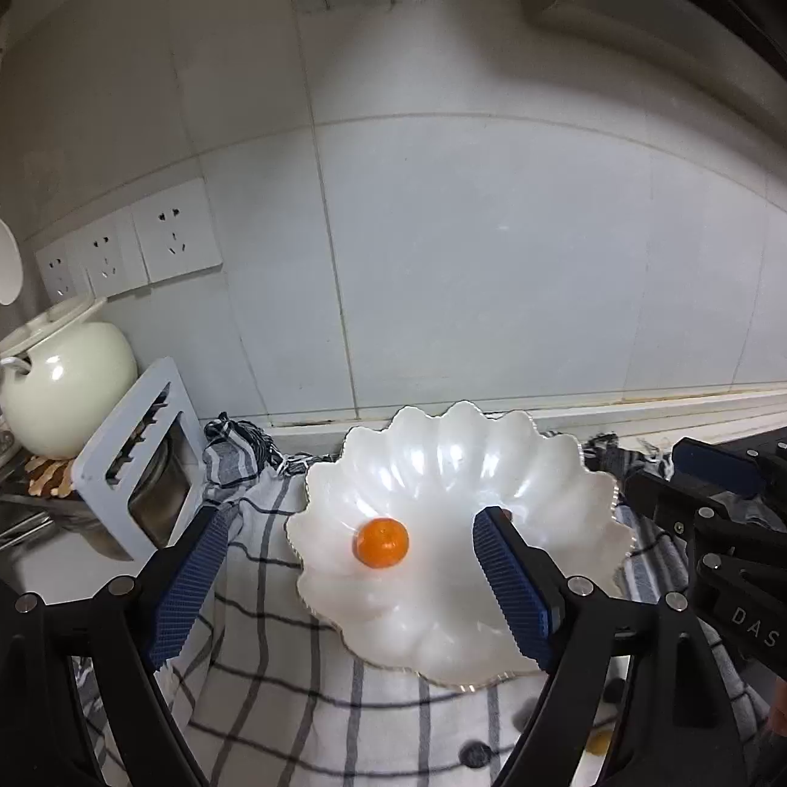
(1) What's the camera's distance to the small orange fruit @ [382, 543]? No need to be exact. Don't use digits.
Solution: two hundred ninety-five millimetres
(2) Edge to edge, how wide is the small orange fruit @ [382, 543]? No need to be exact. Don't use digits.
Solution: forty-five millimetres
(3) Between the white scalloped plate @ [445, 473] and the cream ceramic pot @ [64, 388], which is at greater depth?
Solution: the white scalloped plate
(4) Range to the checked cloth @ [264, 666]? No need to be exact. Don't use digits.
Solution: two hundred forty-six millimetres
